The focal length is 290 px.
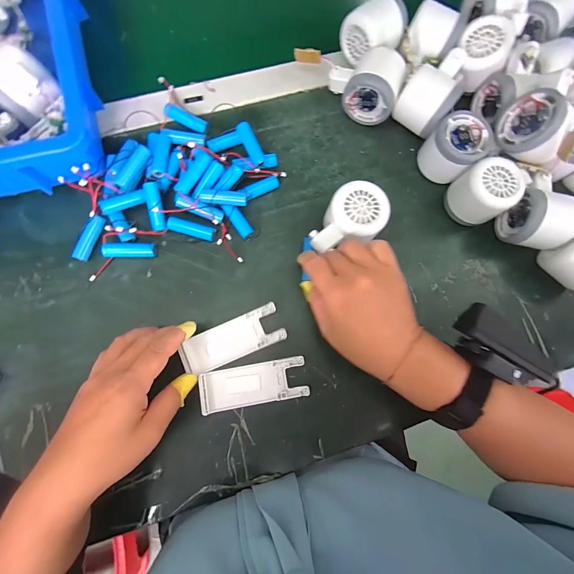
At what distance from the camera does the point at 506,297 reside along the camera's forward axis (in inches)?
12.99

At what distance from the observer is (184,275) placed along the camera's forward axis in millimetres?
315

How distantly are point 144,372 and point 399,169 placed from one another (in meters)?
0.349

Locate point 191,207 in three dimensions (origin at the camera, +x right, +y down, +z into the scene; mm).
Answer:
(-101, -84, 306)

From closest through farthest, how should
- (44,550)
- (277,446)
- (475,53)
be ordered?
1. (44,550)
2. (277,446)
3. (475,53)

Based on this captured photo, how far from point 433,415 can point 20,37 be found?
1.880 feet

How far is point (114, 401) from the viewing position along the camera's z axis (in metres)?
0.214

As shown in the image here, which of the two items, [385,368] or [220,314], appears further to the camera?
[220,314]

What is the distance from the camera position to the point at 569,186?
0.342 m

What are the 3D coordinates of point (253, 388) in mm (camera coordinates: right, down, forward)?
(-34, 104, 298)

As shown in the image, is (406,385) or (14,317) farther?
(14,317)

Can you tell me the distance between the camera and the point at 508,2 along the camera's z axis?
1.061 feet

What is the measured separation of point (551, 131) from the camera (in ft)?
0.908

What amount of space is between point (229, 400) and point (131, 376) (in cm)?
10.3

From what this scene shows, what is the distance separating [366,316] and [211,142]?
0.256 metres

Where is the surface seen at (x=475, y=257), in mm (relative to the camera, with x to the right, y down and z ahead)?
(220, -34, 338)

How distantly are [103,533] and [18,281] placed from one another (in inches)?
10.19

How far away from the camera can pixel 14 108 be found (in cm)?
28.6

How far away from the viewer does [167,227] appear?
31.3 cm

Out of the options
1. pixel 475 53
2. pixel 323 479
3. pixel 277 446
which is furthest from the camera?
pixel 475 53

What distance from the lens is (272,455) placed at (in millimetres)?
288

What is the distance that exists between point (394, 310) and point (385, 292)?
0.017 m

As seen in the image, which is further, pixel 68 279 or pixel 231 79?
pixel 231 79
